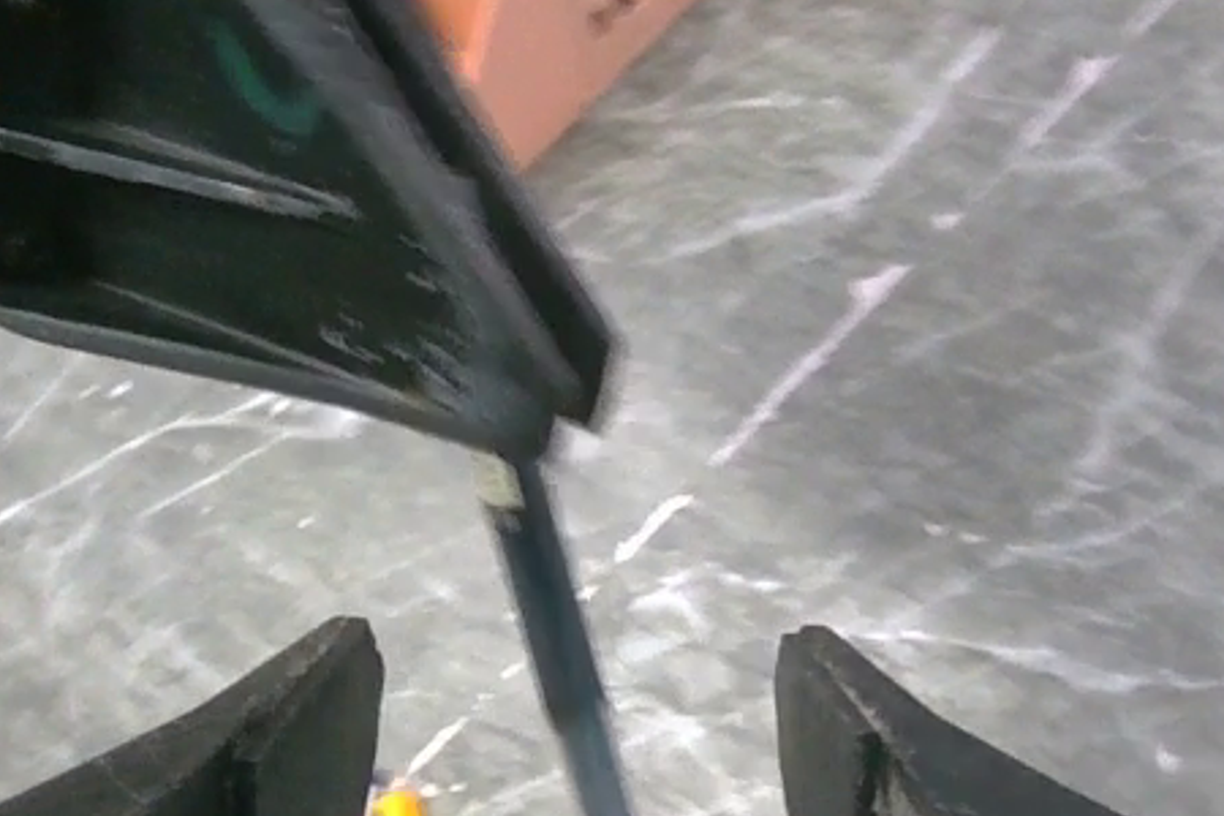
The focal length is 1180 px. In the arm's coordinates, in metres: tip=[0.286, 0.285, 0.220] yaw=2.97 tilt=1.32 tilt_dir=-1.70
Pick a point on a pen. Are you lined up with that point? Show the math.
Pen: pixel (518, 496)
Where the gripper would land if lowered straight down: (615, 711)
Gap right in the picture ~ -0.009 m
Gap up in the picture ~ 0.023 m
Picture right, in the arm's axes = (cos(yaw), sin(yaw)) = (cos(2.97), sin(2.97)) = (-0.985, 0.171)
Picture up, in the arm's axes = (-sin(yaw), cos(yaw)) = (-0.171, -0.985)
Move = gap right * picture right + gap up * picture up = -0.009 * (-0.985, 0.171) + 0.023 * (-0.171, -0.985) = (0.005, -0.024) m
New position = tip + move = (0.286, 0.285) + (0.005, -0.024) = (0.291, 0.261) m
Length of the move = sqrt(0.005**2 + (-0.024)**2) = 0.025 m
Lined up (within 0.02 m)? 0.025 >= 0.02, so no
